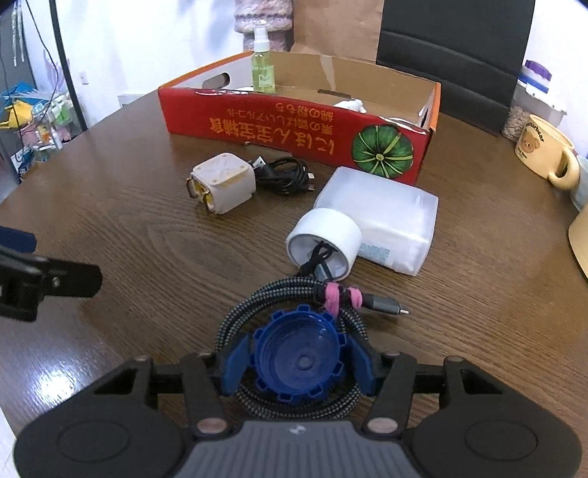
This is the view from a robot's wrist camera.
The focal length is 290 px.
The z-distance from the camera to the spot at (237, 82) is 44.5 centimetres.
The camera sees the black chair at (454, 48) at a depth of 36.1 centimetres.
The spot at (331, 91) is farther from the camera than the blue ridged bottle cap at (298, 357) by 31.5 centimetres.
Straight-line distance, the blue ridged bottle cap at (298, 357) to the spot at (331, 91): 44.8 centimetres.
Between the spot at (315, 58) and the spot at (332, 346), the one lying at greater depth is the spot at (315, 58).
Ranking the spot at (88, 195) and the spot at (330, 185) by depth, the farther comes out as the spot at (88, 195).
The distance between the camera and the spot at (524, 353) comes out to 15.5 centimetres.
